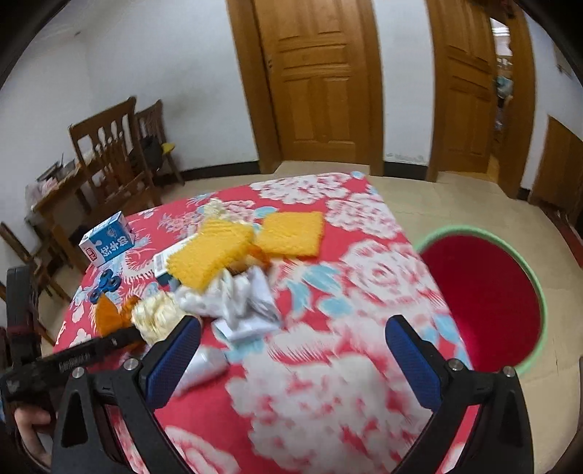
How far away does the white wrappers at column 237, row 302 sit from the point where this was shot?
18.5 centimeters

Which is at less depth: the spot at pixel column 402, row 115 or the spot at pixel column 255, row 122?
The spot at pixel column 402, row 115

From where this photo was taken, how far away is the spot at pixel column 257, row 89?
137.3 centimeters

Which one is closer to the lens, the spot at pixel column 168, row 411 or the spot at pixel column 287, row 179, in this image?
The spot at pixel column 168, row 411

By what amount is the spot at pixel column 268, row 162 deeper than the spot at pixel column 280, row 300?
154.9 centimeters

